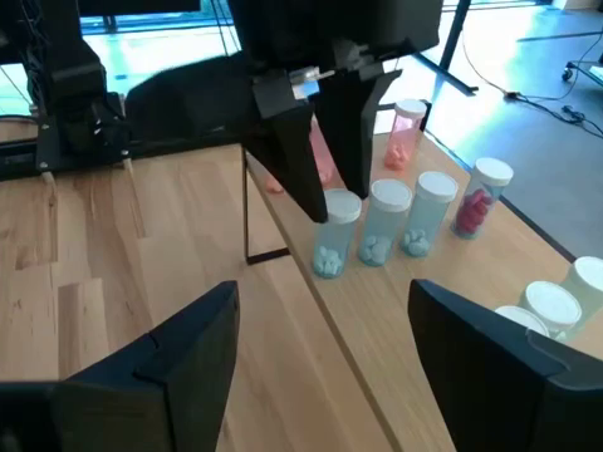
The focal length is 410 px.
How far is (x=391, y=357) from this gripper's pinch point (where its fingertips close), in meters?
0.156

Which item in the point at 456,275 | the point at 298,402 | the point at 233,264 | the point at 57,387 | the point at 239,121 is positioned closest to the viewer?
the point at 57,387

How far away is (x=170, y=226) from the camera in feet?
1.702

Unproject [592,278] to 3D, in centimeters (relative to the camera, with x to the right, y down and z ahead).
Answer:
(15.7, 2.8, 22.2)

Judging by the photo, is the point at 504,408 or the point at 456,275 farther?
the point at 456,275

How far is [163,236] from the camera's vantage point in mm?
505

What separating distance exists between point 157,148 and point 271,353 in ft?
1.266

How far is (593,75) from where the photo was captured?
300.4cm

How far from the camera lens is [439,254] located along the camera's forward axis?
316 mm

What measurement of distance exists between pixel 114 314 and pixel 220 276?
0.384 ft

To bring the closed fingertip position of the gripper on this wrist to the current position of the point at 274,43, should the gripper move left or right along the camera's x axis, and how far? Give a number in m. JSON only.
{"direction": "left", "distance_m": 0.021}

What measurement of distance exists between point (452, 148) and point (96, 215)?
7.117 ft

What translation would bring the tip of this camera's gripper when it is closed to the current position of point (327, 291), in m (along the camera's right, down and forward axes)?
(0.009, 0.026, 0.168)

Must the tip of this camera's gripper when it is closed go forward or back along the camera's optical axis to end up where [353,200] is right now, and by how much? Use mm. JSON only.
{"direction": "forward", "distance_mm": 148}

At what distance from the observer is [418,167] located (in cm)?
39.5

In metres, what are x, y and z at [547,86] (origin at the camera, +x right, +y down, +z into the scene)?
(1.794, -1.024, 2.993)

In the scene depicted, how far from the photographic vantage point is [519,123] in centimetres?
261.5

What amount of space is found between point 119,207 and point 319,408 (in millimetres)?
363

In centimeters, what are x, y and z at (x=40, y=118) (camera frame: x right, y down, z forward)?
(-41.6, -17.1, 63.5)

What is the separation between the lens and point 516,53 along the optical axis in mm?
3456

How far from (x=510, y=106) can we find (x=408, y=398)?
3.042 m

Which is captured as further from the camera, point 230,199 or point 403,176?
point 230,199

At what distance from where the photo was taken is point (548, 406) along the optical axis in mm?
58

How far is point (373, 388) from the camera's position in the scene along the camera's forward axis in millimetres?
230

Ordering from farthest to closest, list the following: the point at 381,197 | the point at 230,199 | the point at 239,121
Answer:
1. the point at 230,199
2. the point at 381,197
3. the point at 239,121

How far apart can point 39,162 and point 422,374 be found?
567mm
